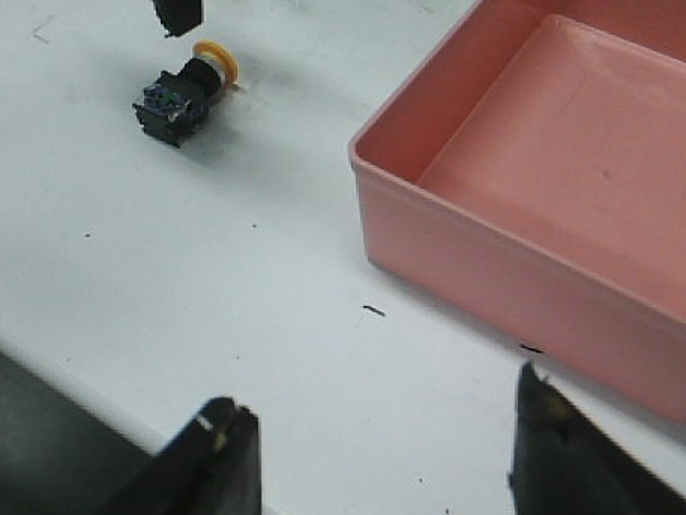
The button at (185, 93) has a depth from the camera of 0.53 meters.
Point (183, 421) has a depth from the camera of 0.42 meters.
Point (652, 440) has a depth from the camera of 0.41 meters.
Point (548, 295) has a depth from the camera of 0.39 meters.
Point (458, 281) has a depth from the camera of 0.43 meters.
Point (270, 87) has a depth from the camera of 0.57 meters.
